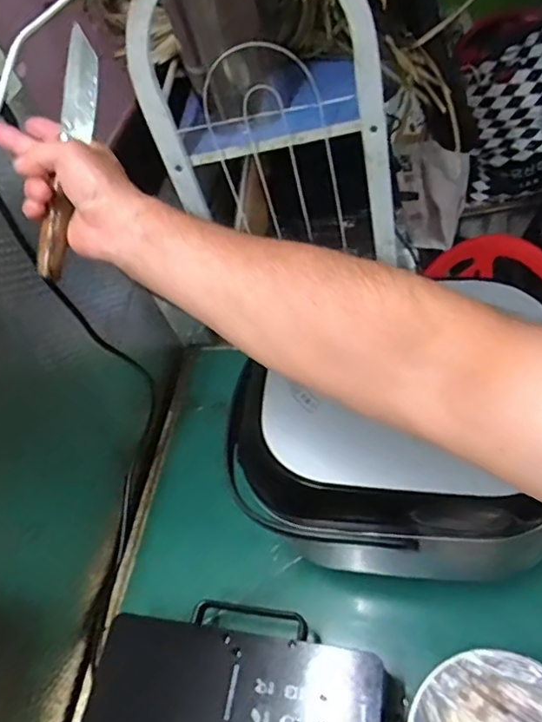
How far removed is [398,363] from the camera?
0.309m

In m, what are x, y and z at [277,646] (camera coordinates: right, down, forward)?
(0.007, 0.303, 0.596)

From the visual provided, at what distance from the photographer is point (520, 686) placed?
55.0 cm

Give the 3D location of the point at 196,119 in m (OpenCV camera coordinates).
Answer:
(-0.107, -0.348, 0.806)

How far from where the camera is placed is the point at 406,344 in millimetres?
303

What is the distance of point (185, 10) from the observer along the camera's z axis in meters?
0.694

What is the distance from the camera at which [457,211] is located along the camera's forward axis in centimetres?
169.3

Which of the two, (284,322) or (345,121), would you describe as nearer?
(284,322)

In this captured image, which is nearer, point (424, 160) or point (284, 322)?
point (284, 322)

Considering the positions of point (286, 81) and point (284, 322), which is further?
point (286, 81)

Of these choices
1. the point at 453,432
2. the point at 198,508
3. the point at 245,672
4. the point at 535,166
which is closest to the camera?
the point at 453,432

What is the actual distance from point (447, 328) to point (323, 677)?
43.3 centimetres

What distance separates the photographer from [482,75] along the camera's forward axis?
5.021 feet

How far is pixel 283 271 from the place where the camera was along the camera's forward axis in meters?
0.344

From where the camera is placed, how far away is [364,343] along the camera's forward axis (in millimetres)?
317

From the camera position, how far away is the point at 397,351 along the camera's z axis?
0.307 metres

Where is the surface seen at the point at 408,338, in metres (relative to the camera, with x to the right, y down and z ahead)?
(0.074, -0.012, 0.302)

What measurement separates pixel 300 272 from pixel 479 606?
1.588 ft

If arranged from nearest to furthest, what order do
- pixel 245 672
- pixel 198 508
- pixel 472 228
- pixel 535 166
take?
pixel 245 672 → pixel 198 508 → pixel 535 166 → pixel 472 228

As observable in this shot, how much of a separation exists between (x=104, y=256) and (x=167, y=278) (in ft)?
0.219

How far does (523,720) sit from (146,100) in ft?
2.607

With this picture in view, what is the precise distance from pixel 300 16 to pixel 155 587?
826 mm

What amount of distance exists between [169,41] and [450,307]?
673mm
